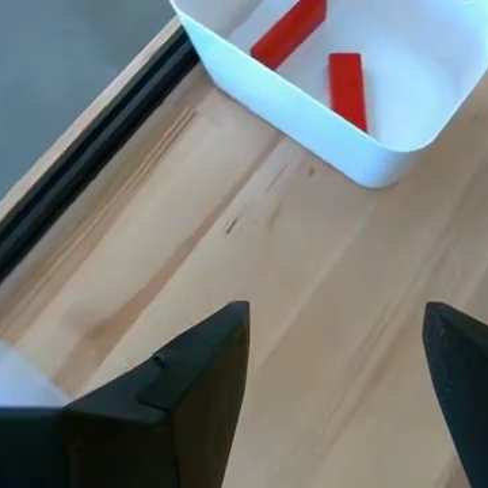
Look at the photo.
Is the gripper to the left or right of the red block near (298,22) in the image?
right

Does going left move the gripper toward the red bar near (344,61)? True or false?
false

